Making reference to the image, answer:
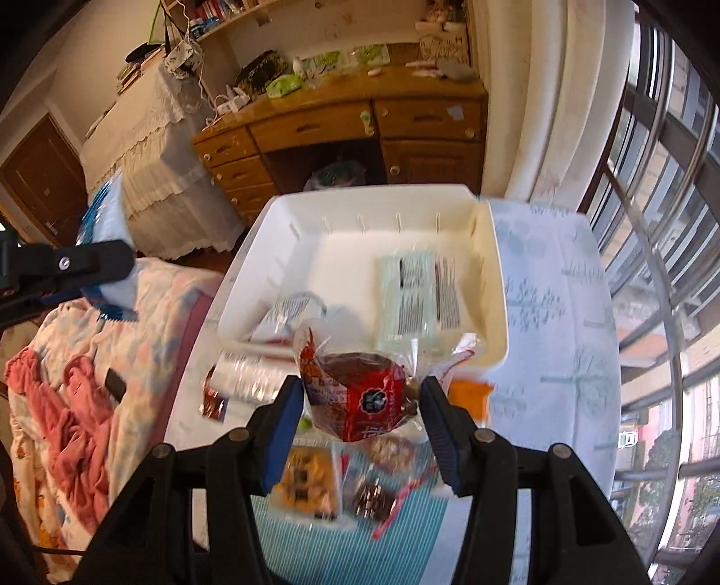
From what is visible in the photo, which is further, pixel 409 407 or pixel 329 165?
pixel 329 165

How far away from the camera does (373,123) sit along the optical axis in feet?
2.434

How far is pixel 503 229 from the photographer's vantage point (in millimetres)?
385

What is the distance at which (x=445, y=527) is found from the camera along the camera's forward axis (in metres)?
0.222

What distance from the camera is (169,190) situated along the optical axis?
3.458 ft

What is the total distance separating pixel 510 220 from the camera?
0.391m

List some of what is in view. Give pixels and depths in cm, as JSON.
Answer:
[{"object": "wooden desk", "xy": [360, 131], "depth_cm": 77.7}, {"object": "patterned tablecloth", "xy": [554, 324], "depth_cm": 30.0}]

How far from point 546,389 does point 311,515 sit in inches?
11.98

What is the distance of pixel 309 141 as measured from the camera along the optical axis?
2.794 feet

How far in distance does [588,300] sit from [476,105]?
0.647 metres

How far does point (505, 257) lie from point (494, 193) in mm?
164

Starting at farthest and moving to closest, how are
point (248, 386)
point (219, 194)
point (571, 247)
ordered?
1. point (219, 194)
2. point (571, 247)
3. point (248, 386)

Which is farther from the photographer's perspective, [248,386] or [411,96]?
[411,96]

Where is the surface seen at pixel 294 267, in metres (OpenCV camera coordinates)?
(-0.108, -0.070, 0.431)

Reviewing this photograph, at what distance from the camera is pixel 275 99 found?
83.5cm

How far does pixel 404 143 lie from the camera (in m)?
0.785

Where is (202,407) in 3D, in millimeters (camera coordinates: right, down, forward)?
(-244, 149, 353)

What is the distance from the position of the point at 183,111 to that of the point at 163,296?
36.86 inches
